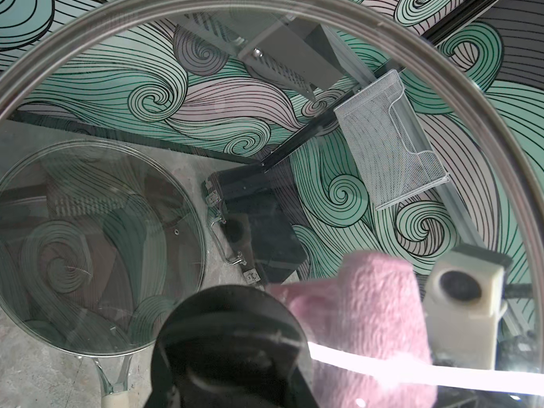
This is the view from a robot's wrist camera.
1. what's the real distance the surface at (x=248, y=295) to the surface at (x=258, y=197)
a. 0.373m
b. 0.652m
b
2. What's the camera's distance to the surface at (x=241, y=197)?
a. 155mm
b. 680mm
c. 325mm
b
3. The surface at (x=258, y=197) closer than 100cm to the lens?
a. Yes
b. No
a
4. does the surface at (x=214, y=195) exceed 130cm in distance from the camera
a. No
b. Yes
a
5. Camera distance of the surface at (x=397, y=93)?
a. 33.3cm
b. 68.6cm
b
